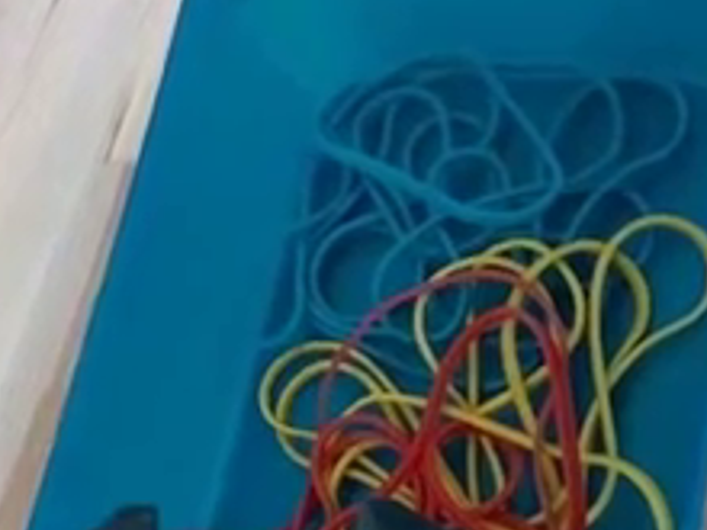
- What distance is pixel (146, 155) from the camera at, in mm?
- That's 236 mm.
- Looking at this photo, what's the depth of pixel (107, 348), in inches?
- That's 8.9 in.
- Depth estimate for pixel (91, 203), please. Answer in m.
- Pixel (91, 203) sits about 0.321 m away.
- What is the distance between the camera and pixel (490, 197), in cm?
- Approximately 26.1 cm.
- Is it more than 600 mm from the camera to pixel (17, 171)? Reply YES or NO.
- NO
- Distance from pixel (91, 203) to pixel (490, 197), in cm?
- roughly 12.9 cm
